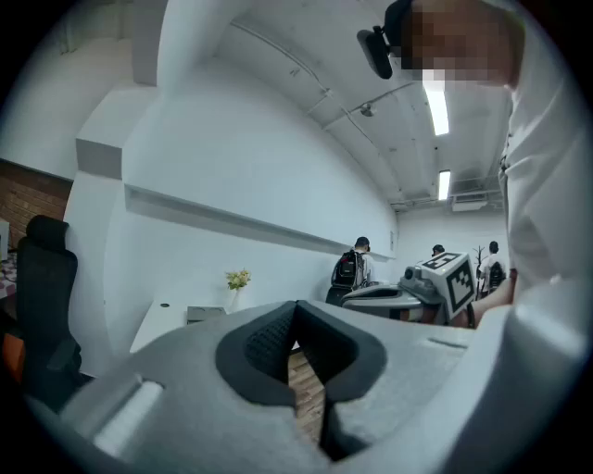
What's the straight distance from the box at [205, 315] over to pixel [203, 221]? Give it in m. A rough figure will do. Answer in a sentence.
The vector from the box at [205, 315] to pixel [203, 221] has a length of 0.7 metres.
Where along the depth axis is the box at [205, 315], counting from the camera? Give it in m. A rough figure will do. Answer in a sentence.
The z-distance from the camera to the box at [205, 315] is 0.7 metres.
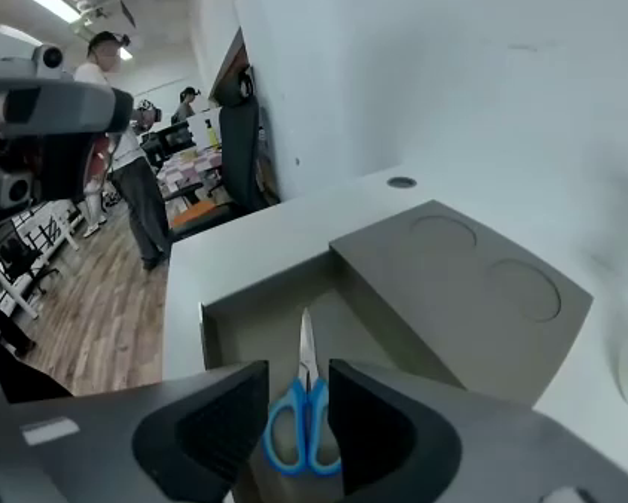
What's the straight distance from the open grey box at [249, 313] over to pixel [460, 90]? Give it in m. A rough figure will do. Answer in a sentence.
The vector from the open grey box at [249, 313] to pixel [460, 90] has a length of 0.5 metres.
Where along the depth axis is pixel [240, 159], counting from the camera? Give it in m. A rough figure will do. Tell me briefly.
The z-distance from the camera to pixel [240, 159] is 1.0 metres.
